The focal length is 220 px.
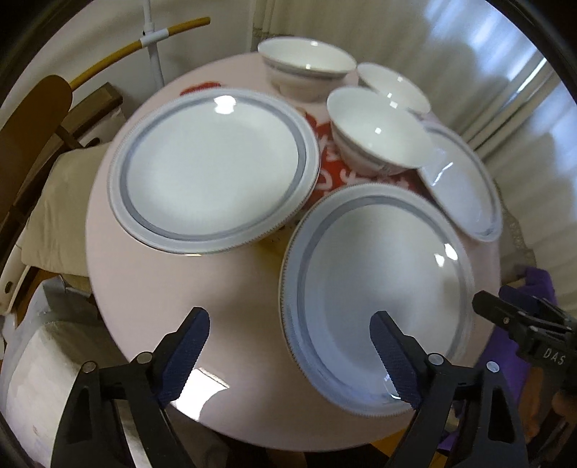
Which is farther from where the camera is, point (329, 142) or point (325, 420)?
point (329, 142)

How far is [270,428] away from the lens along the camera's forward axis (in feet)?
0.67

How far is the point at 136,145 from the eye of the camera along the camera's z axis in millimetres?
212

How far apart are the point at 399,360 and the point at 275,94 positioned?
1.488 feet

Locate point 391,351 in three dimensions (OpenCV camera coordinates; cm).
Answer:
(4.3, 4.1, 8.2)

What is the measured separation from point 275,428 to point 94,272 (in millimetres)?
297

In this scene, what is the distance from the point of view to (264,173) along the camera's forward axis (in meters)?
0.26

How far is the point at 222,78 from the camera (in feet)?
1.21

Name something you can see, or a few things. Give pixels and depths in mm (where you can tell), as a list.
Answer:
- round pink tabletop (152, 295): 227 mm
- big bowl (307, 68)
- back bowl (397, 90): 385 mm

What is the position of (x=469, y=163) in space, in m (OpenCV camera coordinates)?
(0.418, -0.207, 0.365)

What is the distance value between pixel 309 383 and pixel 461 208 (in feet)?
1.32

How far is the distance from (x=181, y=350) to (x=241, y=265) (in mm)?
181

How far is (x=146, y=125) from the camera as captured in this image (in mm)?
213

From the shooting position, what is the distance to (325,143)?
323mm

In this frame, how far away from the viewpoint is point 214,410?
0.20 metres

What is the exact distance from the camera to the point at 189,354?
0.266 feet

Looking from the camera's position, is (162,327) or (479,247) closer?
(162,327)
